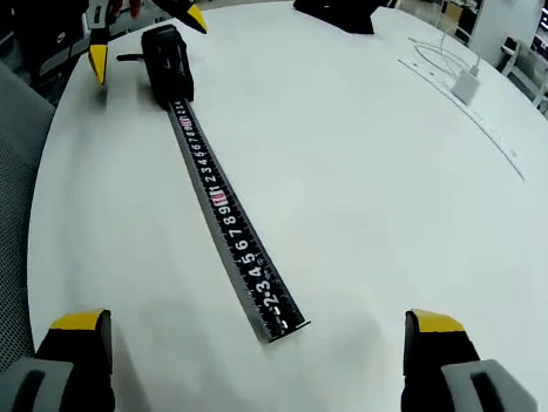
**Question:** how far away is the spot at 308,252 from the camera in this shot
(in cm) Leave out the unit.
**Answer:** 16.8

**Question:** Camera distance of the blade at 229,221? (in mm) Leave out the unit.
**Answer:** 164

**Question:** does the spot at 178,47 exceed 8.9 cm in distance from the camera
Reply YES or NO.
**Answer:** YES

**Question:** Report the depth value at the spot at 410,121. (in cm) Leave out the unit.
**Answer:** 25.6

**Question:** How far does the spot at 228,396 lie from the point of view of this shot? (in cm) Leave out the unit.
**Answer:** 11.5

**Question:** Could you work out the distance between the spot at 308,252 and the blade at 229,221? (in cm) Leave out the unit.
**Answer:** 5.8

